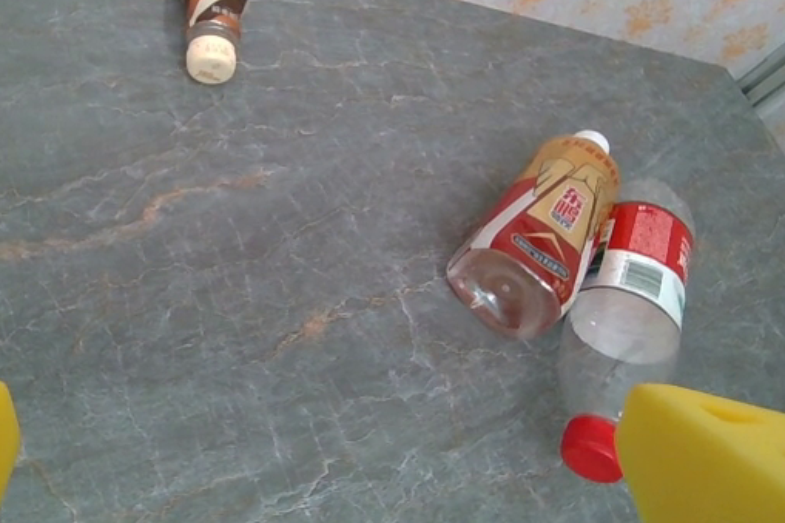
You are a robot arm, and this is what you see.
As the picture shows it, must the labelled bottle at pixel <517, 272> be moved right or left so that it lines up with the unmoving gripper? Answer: left
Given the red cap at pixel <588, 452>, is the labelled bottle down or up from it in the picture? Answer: up
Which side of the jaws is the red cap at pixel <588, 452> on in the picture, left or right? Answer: right
